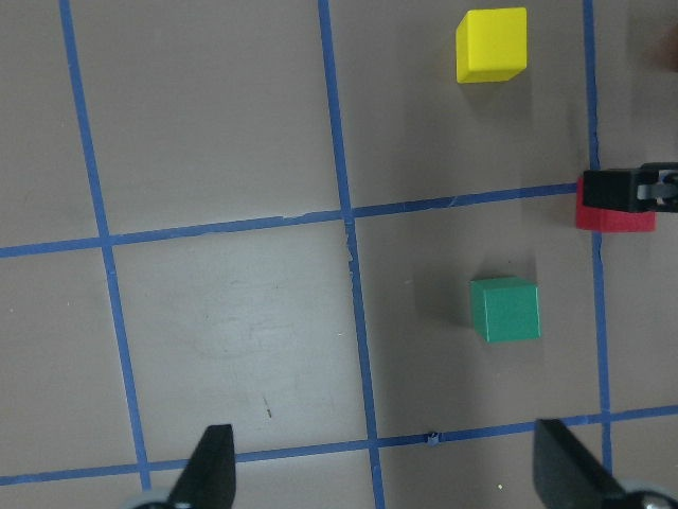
The along-axis distance from the fingertips to the green block works out to 28 centimetres.
The left/right displacement of the green block relative to the tool tip is 13 centimetres right.
